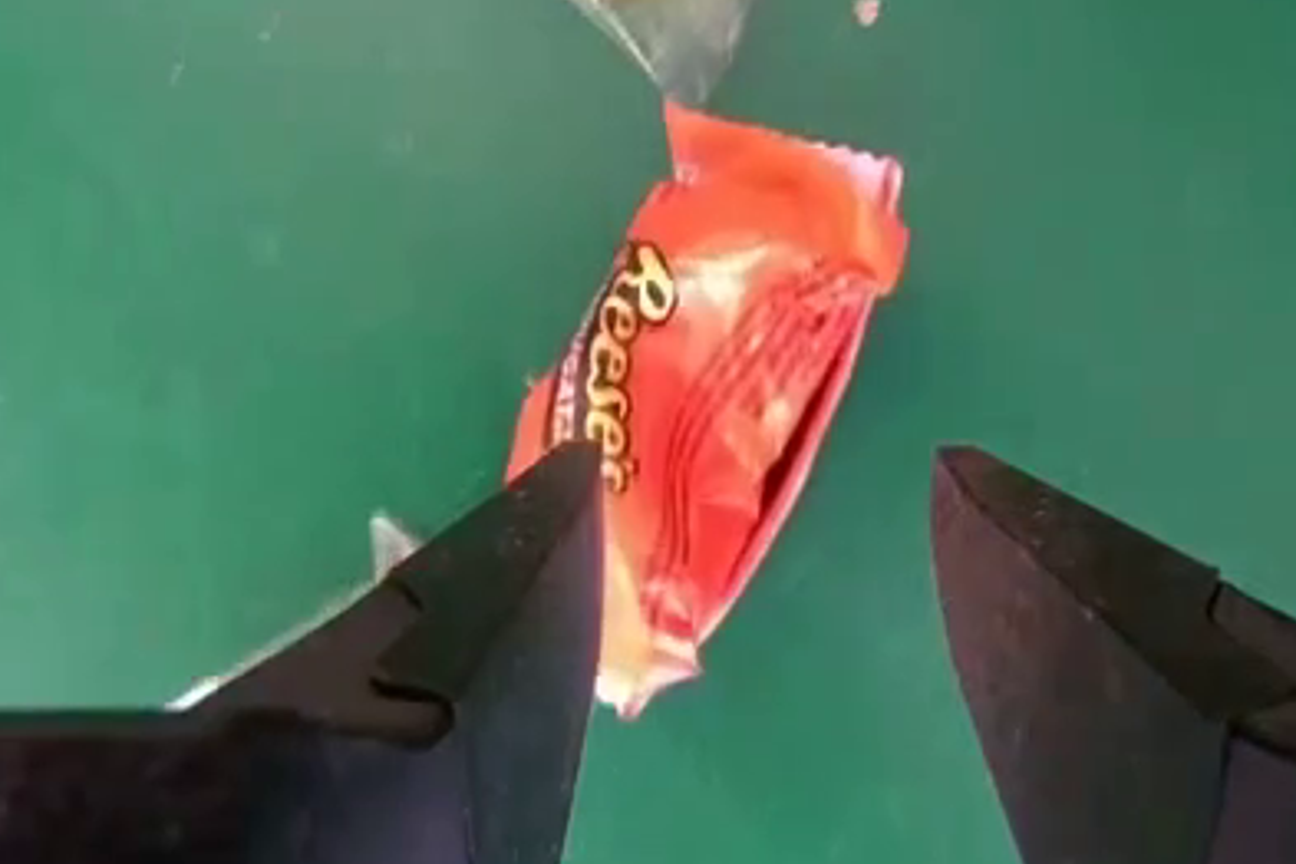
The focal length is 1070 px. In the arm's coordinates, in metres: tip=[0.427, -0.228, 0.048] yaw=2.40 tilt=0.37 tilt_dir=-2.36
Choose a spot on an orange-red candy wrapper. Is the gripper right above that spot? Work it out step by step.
Orange-red candy wrapper: pixel (700, 377)
Where the gripper would land: (748, 452)
Gap right in the picture ~ -0.007 m
Gap up in the picture ~ 0.010 m
Picture right, in the arm's axes = (cos(yaw), sin(yaw)) = (cos(2.40), sin(2.40)) = (-0.737, 0.675)
Picture up, in the arm's axes = (-sin(yaw), cos(yaw)) = (-0.675, -0.737)
Move = gap right * picture right + gap up * picture up = -0.007 * (-0.737, 0.675) + 0.010 * (-0.675, -0.737) = (-0.002, -0.012) m
Goal = tip + move = (0.427, -0.228) + (-0.002, -0.012) = (0.425, -0.240) m
Distance to move = sqrt((-0.002)**2 + (-0.012)**2) = 0.012 m
Lined up (within 0.02 m)? 0.012 < 0.02, so yes
